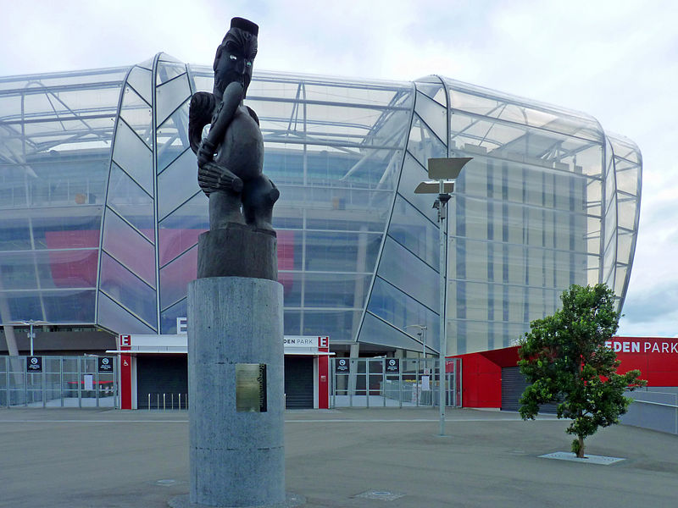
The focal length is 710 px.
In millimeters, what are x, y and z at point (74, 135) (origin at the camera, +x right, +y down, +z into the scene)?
(-15362, -6858, 41000)

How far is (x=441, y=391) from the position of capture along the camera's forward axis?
2047cm

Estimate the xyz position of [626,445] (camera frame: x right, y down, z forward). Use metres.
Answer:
(7.31, 4.88, 17.97)

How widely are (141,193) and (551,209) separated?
25.9m

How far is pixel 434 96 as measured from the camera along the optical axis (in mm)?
43156

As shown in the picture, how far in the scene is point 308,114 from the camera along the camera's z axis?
42.2m

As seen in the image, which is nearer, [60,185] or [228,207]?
[228,207]

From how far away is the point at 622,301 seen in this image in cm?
4903

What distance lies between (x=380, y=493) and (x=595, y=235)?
4029cm

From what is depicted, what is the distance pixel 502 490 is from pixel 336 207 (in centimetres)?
3173

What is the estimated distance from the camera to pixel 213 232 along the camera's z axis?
993 centimetres

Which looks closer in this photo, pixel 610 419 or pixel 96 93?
pixel 610 419

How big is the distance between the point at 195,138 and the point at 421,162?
32111 mm

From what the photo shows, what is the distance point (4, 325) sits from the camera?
42.6m

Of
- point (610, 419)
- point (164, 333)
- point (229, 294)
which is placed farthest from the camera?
point (164, 333)

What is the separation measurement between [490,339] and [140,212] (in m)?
22.6

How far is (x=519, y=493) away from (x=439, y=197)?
11489 millimetres

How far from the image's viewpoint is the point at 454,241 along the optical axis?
4347cm

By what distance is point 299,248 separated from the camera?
41594mm

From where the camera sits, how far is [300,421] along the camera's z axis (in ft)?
85.2

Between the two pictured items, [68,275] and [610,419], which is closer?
[610,419]

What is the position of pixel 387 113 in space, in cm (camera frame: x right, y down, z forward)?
(294, -852, 4269)

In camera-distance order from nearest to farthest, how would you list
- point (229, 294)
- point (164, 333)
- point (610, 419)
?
point (229, 294) → point (610, 419) → point (164, 333)
